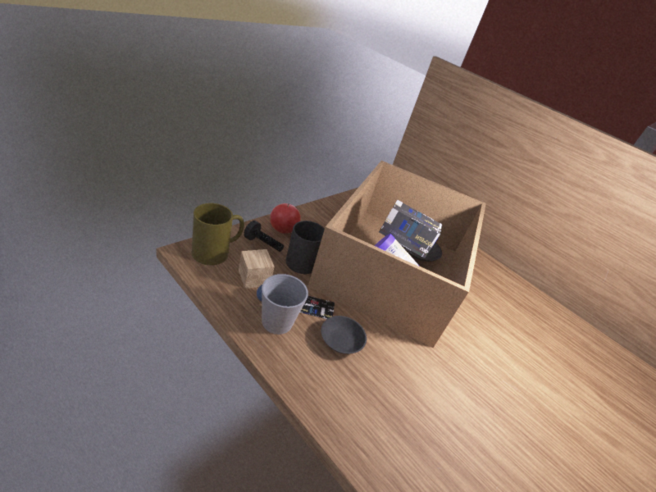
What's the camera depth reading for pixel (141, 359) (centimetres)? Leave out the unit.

134.6

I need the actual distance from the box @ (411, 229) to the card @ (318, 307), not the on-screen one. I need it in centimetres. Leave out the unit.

26.4

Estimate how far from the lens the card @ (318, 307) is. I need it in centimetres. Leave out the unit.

87.5

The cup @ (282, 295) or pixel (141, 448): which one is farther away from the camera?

pixel (141, 448)

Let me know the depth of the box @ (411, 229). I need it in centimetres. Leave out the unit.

89.5

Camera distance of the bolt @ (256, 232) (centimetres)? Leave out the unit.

97.6

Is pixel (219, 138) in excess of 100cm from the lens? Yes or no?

yes

